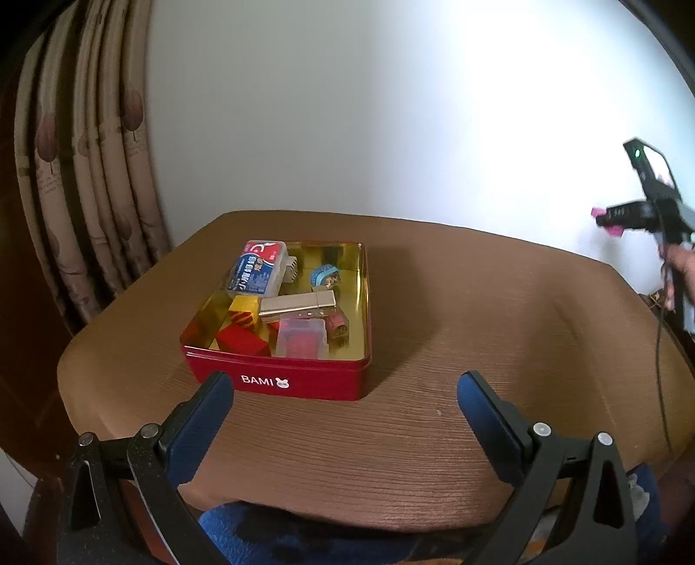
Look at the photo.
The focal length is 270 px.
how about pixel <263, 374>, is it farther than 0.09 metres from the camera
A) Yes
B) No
A)
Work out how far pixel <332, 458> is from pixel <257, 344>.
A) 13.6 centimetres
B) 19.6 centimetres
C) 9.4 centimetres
A)
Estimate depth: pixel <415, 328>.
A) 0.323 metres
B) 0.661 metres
A)
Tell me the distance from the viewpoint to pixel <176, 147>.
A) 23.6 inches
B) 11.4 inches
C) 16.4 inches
A)
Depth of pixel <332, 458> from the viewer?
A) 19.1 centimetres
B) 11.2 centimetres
A)
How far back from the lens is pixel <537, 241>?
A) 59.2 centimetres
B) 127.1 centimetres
A)
